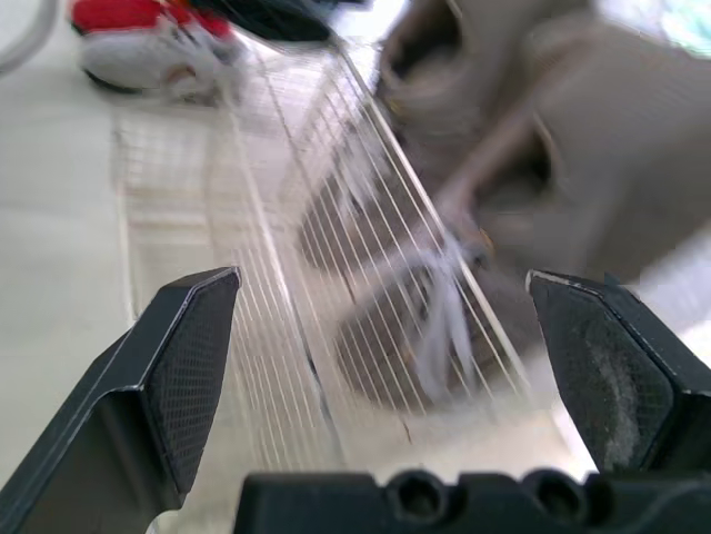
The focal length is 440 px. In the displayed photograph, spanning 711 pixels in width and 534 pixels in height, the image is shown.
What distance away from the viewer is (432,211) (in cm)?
19.1

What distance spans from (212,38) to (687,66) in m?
0.408

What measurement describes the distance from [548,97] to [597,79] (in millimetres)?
14

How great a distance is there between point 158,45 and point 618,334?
17.86 inches

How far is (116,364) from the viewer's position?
2.39 inches

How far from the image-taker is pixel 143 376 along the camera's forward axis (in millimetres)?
59

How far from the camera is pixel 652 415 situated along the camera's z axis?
62mm

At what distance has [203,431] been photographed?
0.078 m

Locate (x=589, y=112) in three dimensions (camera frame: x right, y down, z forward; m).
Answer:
(0.070, -0.047, 0.131)

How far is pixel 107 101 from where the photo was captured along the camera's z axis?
15.94 inches

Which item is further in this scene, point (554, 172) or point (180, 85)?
point (180, 85)

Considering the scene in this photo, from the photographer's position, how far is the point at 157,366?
0.200 ft

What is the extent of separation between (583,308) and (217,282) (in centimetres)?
7.0

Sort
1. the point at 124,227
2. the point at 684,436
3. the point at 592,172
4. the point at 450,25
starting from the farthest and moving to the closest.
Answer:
the point at 124,227
the point at 450,25
the point at 592,172
the point at 684,436

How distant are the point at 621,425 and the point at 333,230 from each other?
0.241 m

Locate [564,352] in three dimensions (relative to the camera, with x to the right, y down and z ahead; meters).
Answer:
(0.041, 0.017, 0.087)

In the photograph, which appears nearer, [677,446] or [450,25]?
[677,446]

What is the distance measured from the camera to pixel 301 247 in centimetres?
35.8

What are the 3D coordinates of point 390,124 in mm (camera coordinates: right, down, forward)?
(17, -76, 227)

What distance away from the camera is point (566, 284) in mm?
86

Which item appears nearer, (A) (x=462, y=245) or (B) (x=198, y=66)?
(A) (x=462, y=245)

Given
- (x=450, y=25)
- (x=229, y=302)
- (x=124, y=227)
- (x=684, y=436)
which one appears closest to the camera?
(x=684, y=436)

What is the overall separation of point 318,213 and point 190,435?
0.253 meters
